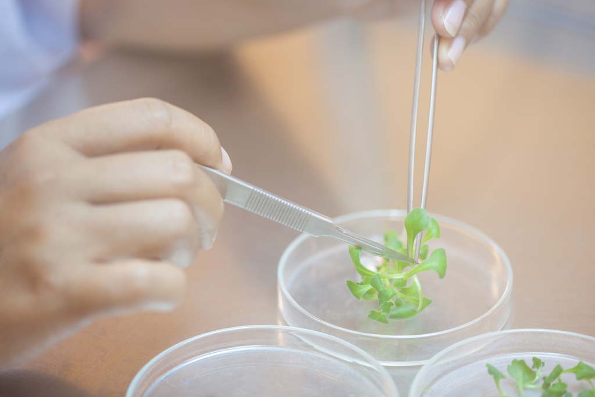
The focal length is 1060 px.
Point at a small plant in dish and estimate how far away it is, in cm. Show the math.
Pixel: (400, 272)
Edge pixels: (369, 318), (434, 219)
Span in pixels = √((434 - 369)² + (318 - 219)²) = 118 px
True span ≈ 4.4 cm
Depth = focal length × true span / span in pixels = 1060 × 4.4 / 118 = 39.5 cm
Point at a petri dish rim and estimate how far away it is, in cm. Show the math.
Pixel: (394, 215)
Edge pixels: (276, 272), (512, 274)
Span in pixels = √((512 - 276)² + (274 - 272)²) = 236 px
True span ≈ 9.8 cm
Depth = focal length × true span / span in pixels = 1060 × 9.8 / 236 = 44.0 cm
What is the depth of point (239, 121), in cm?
56.2
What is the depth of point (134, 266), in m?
0.326
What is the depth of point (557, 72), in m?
0.582
